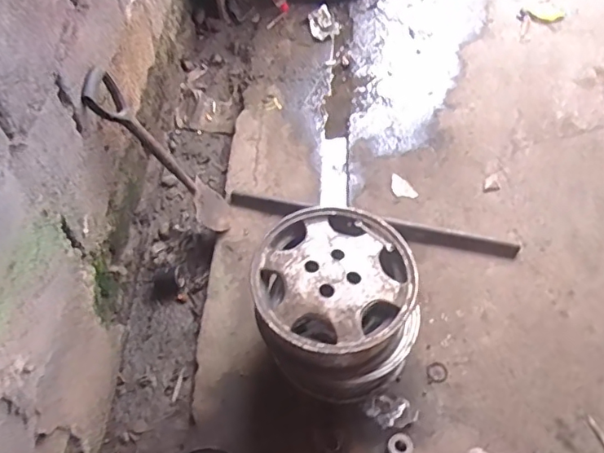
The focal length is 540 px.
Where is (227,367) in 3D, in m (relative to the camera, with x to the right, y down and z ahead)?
(-0.202, 0.381, 1.440)

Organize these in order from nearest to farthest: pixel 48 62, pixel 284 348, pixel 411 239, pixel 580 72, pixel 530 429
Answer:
1. pixel 48 62
2. pixel 284 348
3. pixel 530 429
4. pixel 411 239
5. pixel 580 72

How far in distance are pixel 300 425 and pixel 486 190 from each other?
0.958 metres

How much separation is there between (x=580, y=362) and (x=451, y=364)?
13.07 inches

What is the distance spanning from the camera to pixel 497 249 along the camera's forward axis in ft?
5.432

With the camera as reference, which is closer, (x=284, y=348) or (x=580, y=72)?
(x=284, y=348)

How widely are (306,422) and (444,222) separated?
2.503 ft

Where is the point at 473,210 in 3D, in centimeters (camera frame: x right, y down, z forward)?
(53.9, -5.0, 174.2)

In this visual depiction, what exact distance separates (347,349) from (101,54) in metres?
0.921

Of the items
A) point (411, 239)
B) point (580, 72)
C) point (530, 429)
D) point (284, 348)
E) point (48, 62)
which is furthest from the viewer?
point (580, 72)

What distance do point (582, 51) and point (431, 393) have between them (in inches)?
58.92

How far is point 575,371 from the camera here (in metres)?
1.443

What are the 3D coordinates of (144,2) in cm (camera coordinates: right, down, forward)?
(-46.8, -66.8, 157.5)

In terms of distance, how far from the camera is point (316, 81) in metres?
2.073

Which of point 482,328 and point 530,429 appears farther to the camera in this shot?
point 482,328

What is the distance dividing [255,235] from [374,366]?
1.832ft

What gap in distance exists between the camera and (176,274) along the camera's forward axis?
159.9 cm

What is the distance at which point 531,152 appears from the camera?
186.3 centimetres

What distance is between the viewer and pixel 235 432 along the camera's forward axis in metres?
1.351

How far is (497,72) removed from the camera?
6.851 feet

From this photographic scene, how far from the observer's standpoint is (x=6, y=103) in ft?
3.041

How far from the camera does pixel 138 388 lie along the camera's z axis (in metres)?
1.472

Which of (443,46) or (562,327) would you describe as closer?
(562,327)
